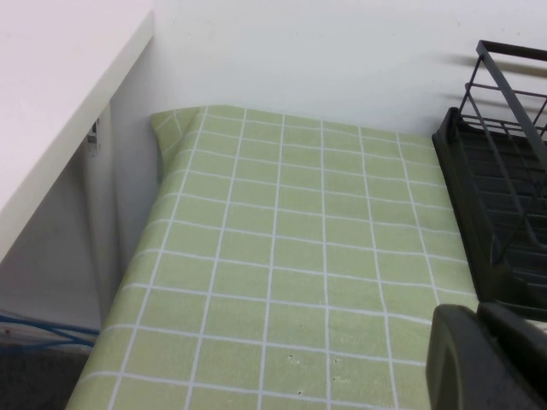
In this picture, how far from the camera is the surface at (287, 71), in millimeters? It's about 681 millimeters away.
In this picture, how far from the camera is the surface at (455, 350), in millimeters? It's about 90 millimeters away.
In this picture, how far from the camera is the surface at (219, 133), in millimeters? It's about 638 millimeters away.
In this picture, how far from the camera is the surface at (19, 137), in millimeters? It's about 467 millimeters away.
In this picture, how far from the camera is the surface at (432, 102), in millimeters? It's about 681 millimeters away.
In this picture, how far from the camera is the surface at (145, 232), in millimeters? It's about 500 millimeters away.
